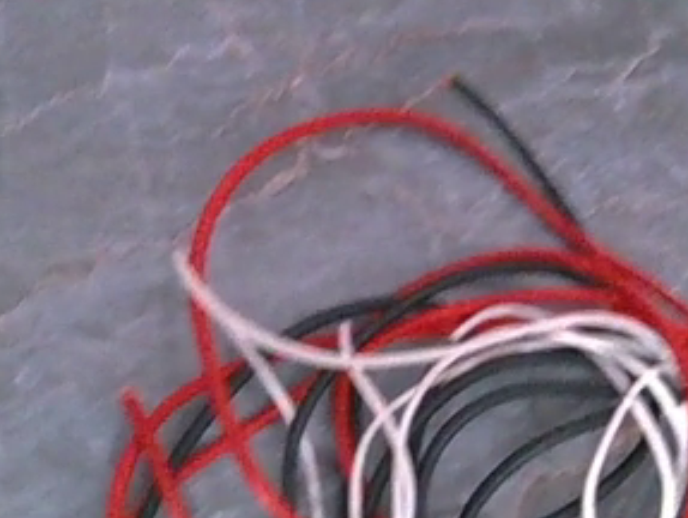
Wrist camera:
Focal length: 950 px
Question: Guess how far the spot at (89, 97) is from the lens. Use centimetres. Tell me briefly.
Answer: In this image, the depth of the spot at (89, 97) is roughly 20.8 centimetres.

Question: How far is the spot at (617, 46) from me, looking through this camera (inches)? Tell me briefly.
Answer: The spot at (617, 46) sits 9.8 inches from the camera.

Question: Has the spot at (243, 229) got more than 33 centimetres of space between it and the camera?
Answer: nope

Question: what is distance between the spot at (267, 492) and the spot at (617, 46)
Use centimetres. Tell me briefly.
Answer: From the spot at (267, 492) to the spot at (617, 46) it is 15.1 centimetres.

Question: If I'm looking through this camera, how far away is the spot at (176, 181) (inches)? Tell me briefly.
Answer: The z-distance from the camera to the spot at (176, 181) is 8.3 inches.

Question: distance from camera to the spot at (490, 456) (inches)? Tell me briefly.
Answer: From the lens, the spot at (490, 456) is about 8.7 inches away.

